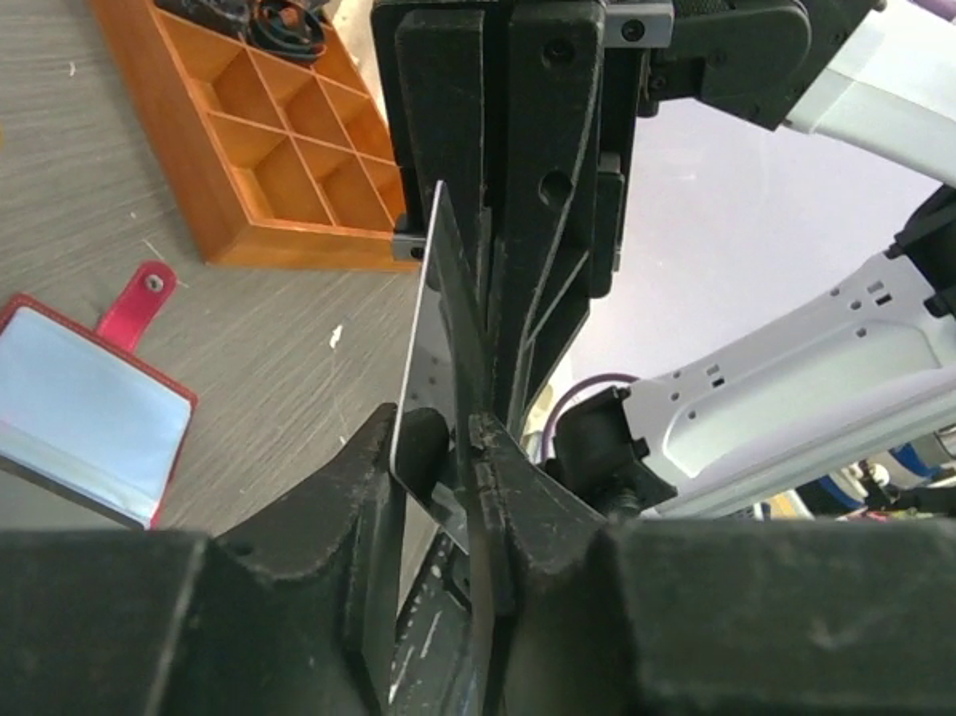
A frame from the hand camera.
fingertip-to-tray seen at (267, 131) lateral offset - Left by 12.4 cm.
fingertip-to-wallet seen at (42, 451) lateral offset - Left by 16.8 cm.
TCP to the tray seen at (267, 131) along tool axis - 35.0 cm.
